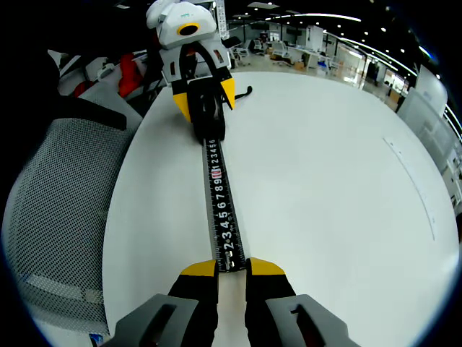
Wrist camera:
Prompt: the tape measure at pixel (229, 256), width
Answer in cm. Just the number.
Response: 2.6

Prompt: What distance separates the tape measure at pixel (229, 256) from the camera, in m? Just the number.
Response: 0.115

